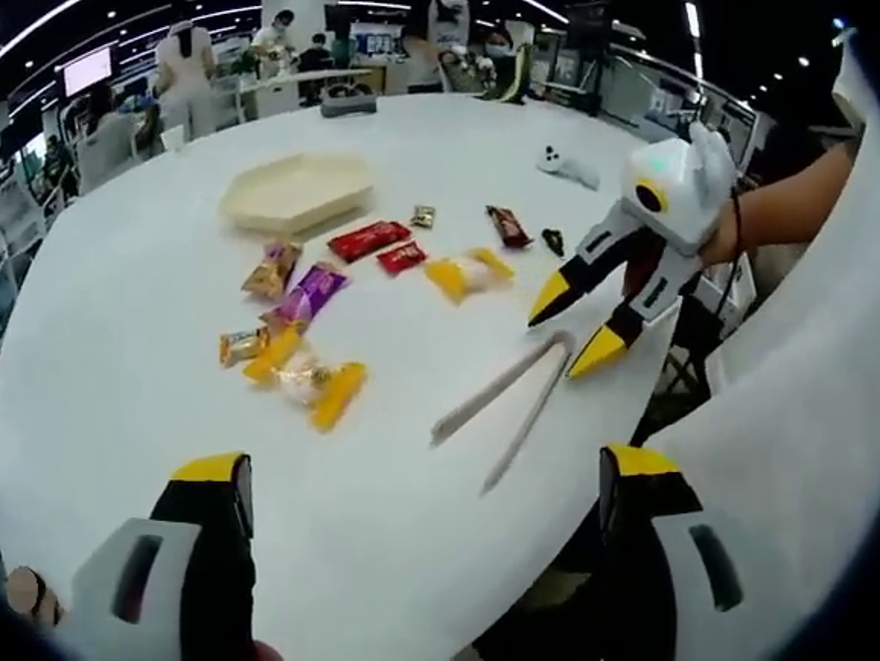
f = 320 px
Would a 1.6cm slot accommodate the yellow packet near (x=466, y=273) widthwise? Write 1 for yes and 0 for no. 0
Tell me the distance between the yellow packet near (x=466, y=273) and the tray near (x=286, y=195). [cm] 28.5
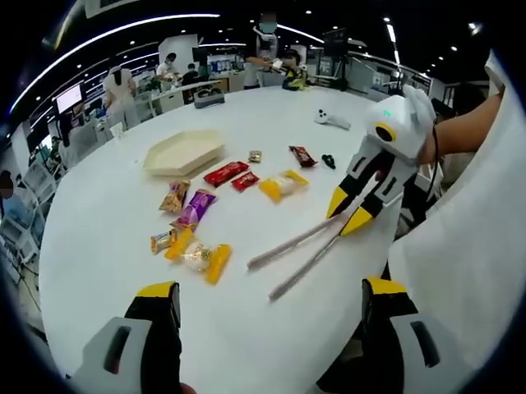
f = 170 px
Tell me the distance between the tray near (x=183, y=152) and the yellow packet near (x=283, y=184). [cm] 28.4
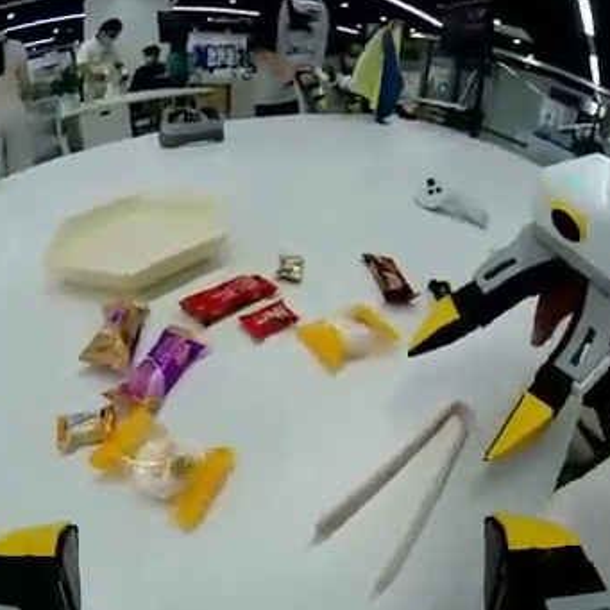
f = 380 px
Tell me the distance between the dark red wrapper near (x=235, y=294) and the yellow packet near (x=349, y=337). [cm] 10.8
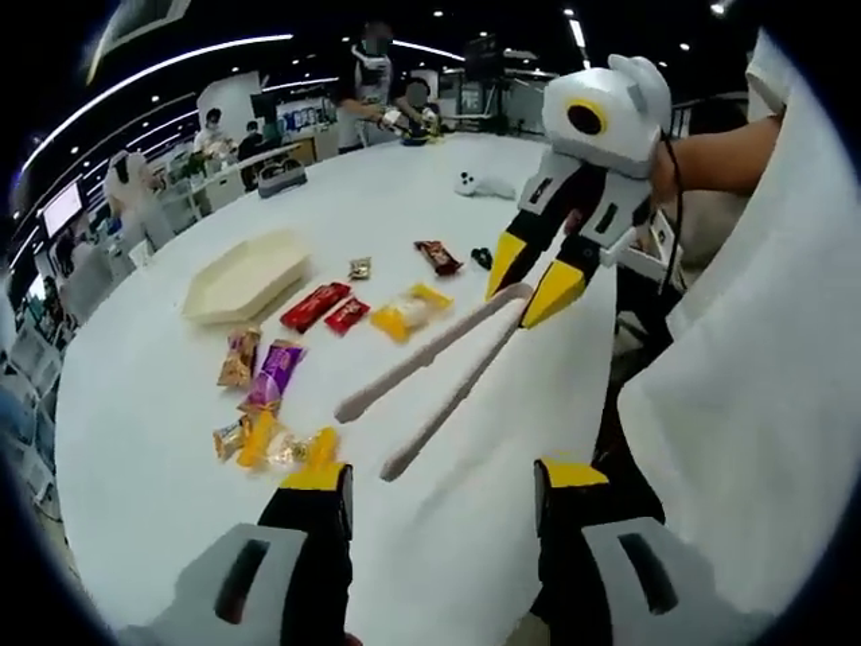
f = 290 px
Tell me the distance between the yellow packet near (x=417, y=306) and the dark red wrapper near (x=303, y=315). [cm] 12.4
